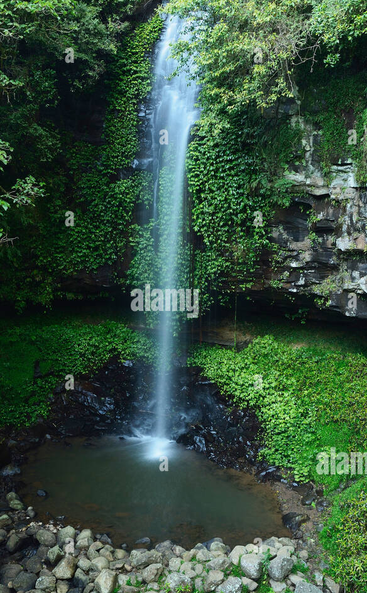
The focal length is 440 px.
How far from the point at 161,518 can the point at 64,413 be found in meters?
4.51

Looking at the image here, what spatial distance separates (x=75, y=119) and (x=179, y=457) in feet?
32.9

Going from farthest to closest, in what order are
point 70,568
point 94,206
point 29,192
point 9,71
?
point 94,206
point 9,71
point 29,192
point 70,568

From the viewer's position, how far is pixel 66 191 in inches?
515

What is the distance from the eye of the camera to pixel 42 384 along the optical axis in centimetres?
1169

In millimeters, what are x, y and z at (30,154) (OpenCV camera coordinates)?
(-3923, -3614, 11432)

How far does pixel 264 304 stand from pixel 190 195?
3576mm

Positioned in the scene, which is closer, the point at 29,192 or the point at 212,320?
the point at 29,192

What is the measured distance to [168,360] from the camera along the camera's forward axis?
41.6ft

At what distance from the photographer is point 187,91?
1294 cm

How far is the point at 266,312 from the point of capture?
41.0 ft

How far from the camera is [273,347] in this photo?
11.6m

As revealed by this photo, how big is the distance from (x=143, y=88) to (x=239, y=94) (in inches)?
173

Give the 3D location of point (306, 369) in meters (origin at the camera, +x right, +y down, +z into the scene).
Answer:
(2.98, 1.80, 10.76)

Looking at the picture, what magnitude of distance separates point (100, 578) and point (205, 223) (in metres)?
8.52

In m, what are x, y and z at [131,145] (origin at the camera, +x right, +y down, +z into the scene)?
(-1.53, -4.32, 13.04)

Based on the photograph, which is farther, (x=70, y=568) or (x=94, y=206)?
(x=94, y=206)

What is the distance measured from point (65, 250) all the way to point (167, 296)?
325 cm

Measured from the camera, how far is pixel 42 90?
11.1 meters

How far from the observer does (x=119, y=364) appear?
41.7 feet

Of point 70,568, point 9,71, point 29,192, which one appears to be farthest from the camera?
point 9,71

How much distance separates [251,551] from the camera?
6844 millimetres

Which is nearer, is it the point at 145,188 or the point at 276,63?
the point at 276,63
